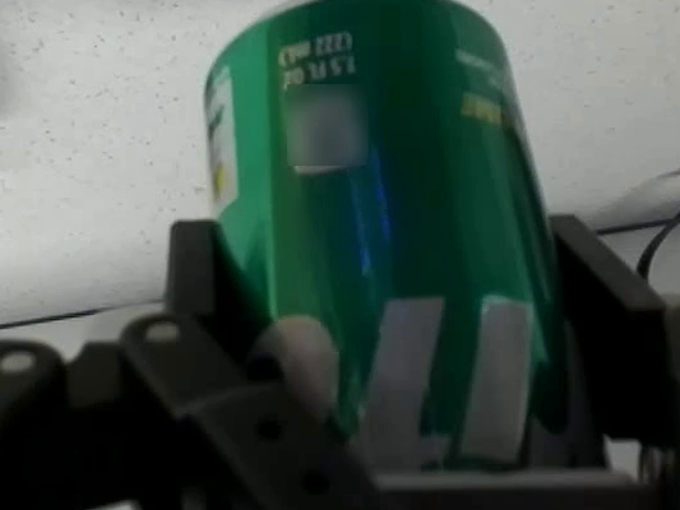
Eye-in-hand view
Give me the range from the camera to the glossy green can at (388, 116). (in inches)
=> 5.5 inches
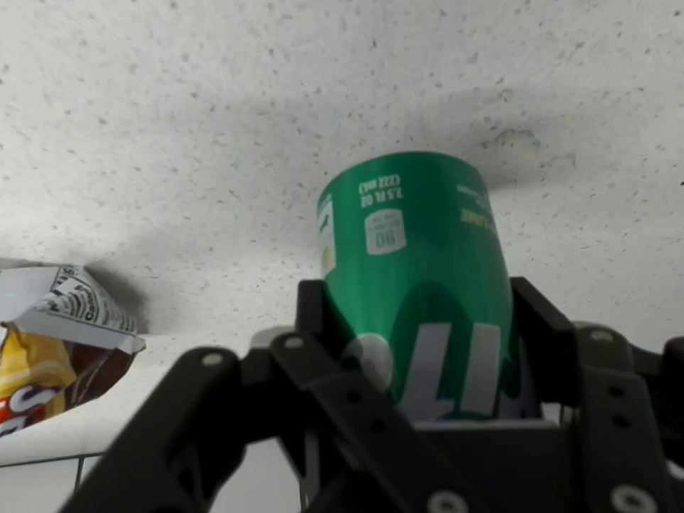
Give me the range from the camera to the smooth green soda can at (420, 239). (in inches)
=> 5.5 inches
